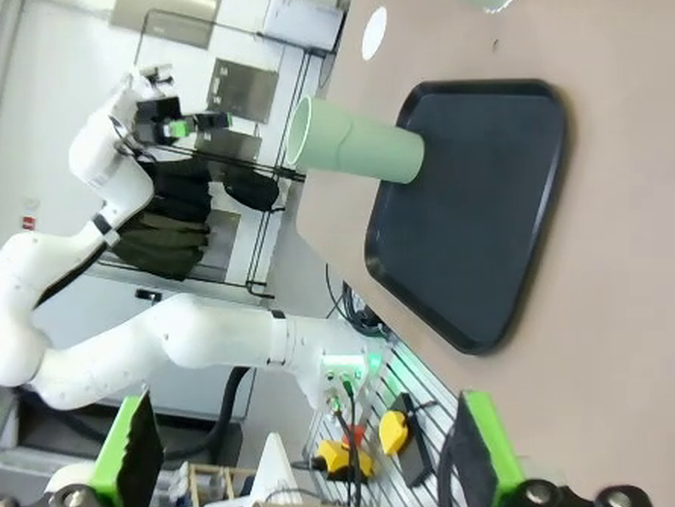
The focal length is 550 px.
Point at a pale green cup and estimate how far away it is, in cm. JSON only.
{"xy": [328, 138], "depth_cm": 62.1}
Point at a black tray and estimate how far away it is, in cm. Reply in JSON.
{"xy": [452, 234], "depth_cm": 57.8}
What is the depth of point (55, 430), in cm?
475.4
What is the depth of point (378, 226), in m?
0.754
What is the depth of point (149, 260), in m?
4.116
